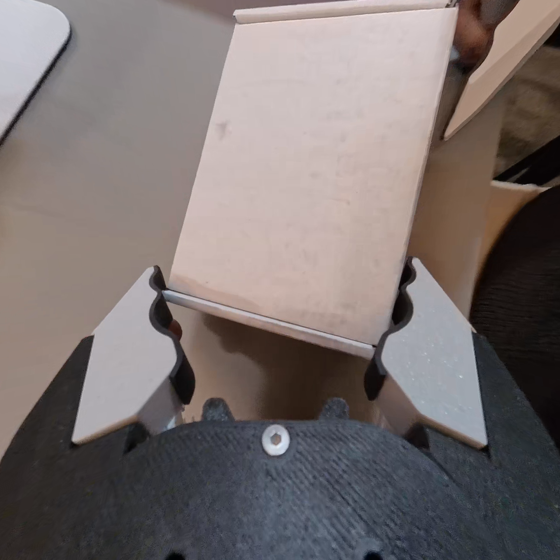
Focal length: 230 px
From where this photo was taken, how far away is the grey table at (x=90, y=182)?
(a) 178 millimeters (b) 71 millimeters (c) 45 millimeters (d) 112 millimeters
a
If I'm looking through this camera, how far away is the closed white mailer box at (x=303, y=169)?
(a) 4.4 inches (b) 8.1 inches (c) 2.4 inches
a
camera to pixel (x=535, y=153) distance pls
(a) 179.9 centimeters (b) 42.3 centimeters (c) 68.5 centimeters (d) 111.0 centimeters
b
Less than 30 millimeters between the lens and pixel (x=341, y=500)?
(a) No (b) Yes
a
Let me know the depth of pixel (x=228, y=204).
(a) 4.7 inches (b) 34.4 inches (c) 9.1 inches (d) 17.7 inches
a
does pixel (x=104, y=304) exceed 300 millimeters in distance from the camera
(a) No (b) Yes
a
